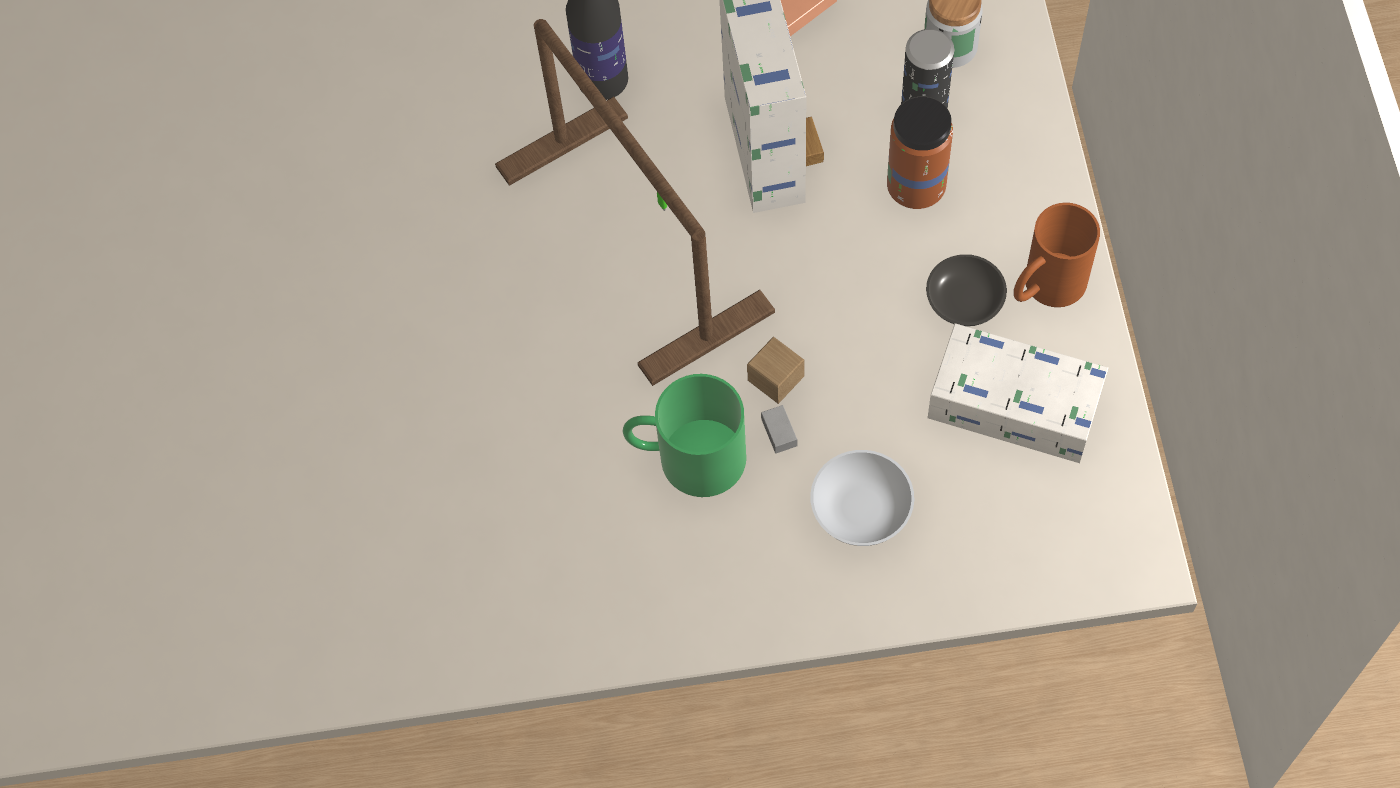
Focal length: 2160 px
Operator: What distance separates the box at (764, 101) from the camera, in feet?
Robot: 7.3 ft
Operator: Find the depth of the bowl at (862, 497). (in feet)
Robot: 7.5 ft
Operator: How far does the camera sit from the spot at pixel (788, 441), in feet?
Robot: 7.5 ft
